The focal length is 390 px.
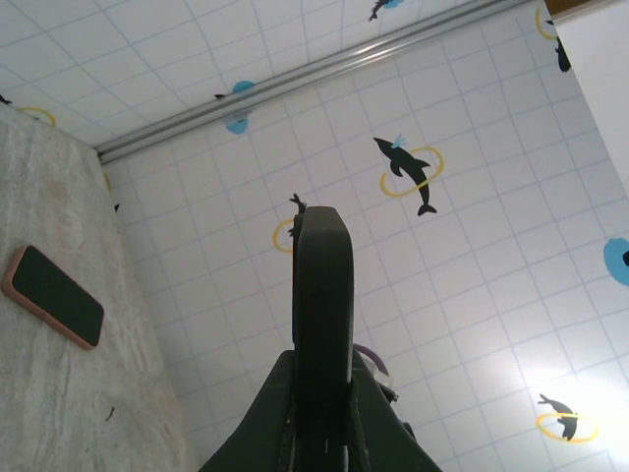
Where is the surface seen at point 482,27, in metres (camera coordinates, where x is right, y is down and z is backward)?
(0.344, -0.430, -0.777)

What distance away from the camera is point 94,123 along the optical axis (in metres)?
0.69

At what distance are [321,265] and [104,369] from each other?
561mm

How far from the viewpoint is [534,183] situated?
75.7 centimetres

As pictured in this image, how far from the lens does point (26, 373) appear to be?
15.77 inches

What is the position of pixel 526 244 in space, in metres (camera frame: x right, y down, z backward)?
(0.418, 0.013, -0.751)

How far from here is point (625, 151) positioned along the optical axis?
2.947 ft

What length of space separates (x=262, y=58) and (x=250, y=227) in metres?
0.31

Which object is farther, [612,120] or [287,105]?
[612,120]

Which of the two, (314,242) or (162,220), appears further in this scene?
(162,220)

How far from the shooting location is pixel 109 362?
1.766ft

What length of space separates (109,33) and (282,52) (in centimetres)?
29.0

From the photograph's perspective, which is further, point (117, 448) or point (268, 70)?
point (268, 70)

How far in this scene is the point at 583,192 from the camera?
753mm

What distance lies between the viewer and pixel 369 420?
2.41 inches

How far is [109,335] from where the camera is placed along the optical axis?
56.0 centimetres

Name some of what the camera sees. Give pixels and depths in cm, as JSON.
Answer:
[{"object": "dark slab", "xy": [322, 285], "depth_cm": 7.5}]

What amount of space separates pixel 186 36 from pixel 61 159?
27.6 centimetres
